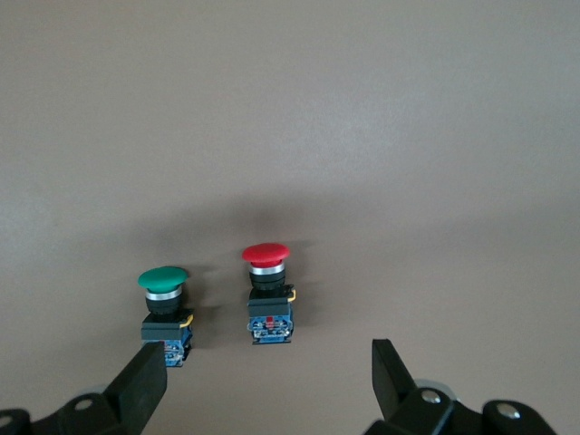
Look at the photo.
### Suppose the red button at (269, 290) and the green button at (164, 304) swapped positions. From the camera's view, which side of the red button at (269, 290) would the green button at (164, 304) sit on, left or right?
right

### Keeping the green button at (164, 304) visible while masking the red button at (269, 290), from which side of the image should a card slide in: left or right?
right

